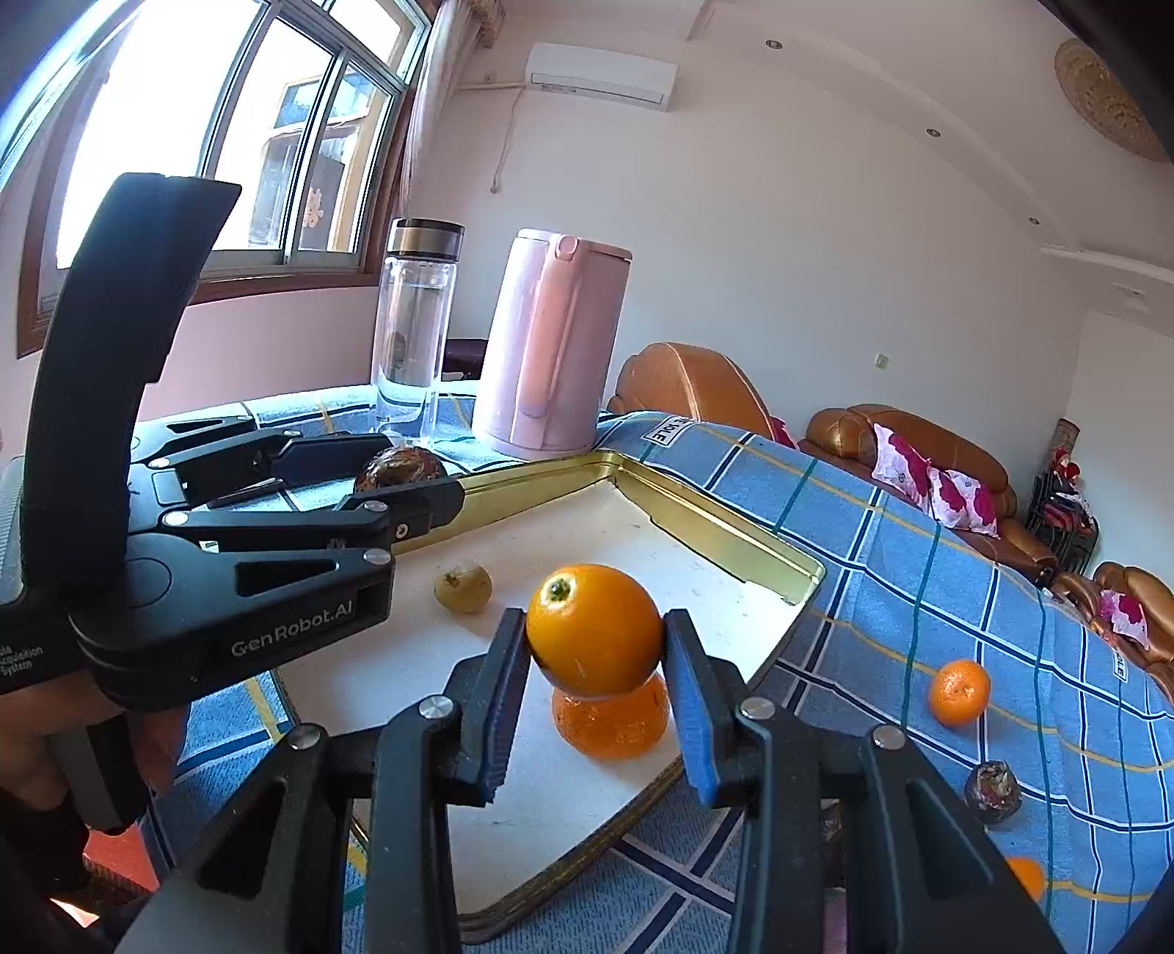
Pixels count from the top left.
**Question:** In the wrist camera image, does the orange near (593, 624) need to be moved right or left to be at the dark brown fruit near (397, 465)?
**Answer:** left

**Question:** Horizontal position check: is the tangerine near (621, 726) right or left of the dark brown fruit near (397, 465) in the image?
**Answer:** right

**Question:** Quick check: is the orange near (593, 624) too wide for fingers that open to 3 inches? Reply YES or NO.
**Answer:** NO

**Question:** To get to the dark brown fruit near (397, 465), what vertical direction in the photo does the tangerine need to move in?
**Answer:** up

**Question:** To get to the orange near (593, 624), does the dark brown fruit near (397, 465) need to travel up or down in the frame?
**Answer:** down

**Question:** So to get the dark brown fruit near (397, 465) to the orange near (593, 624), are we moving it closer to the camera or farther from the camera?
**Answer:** closer

